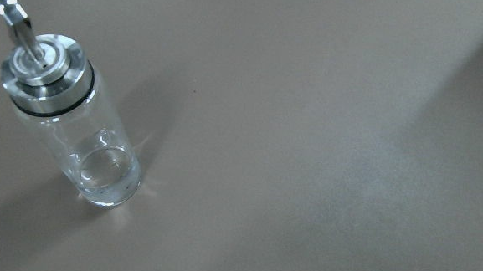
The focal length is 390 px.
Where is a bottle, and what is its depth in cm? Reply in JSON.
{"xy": [58, 92], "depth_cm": 22.4}
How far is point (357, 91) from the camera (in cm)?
41.8
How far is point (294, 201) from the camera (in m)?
0.368
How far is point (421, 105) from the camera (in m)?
0.410
